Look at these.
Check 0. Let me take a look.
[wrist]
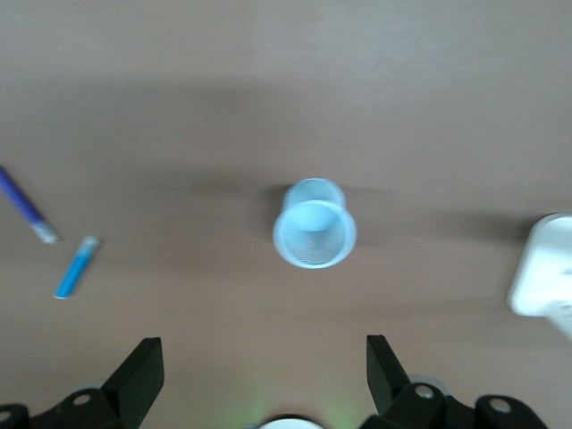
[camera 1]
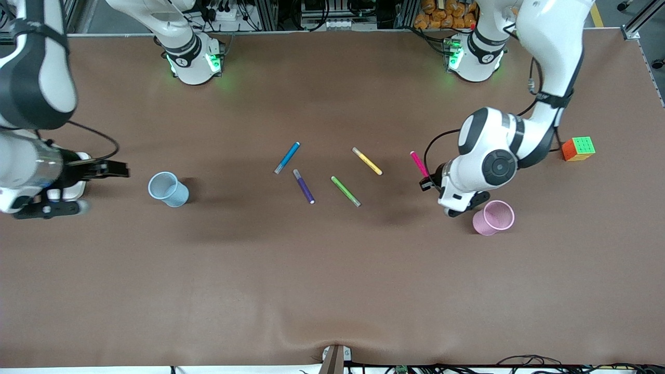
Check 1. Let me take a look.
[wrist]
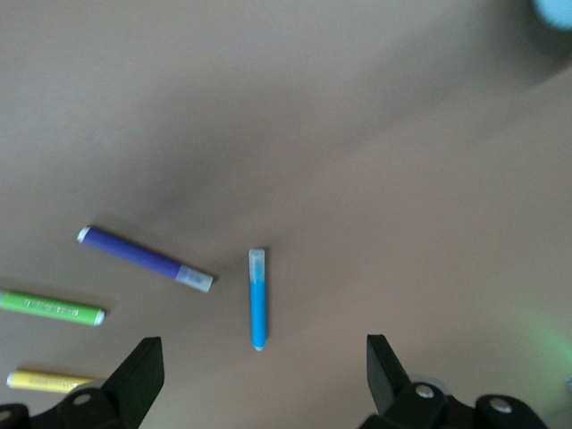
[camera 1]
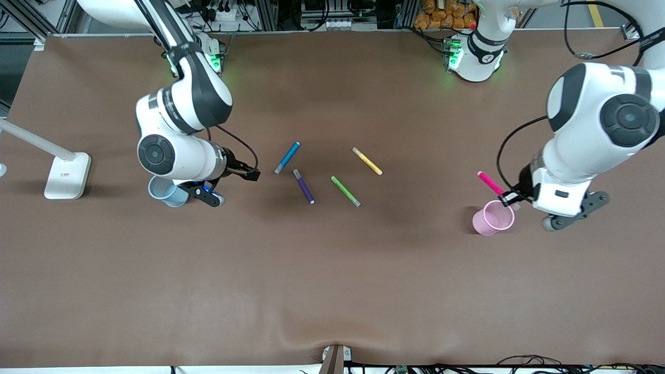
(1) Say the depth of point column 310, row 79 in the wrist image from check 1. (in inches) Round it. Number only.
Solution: 11
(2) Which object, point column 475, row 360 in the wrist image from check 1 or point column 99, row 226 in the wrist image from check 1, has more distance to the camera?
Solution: point column 475, row 360 in the wrist image from check 1
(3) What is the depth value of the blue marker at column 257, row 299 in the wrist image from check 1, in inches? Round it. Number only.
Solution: 14
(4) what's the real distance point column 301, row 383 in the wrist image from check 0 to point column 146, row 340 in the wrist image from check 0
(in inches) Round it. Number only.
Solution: 22
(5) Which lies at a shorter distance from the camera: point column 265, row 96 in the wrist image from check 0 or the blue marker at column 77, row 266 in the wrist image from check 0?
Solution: point column 265, row 96 in the wrist image from check 0
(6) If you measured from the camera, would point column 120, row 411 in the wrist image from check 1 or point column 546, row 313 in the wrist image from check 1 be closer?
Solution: point column 120, row 411 in the wrist image from check 1
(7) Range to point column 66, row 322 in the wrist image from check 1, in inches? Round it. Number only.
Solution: 15
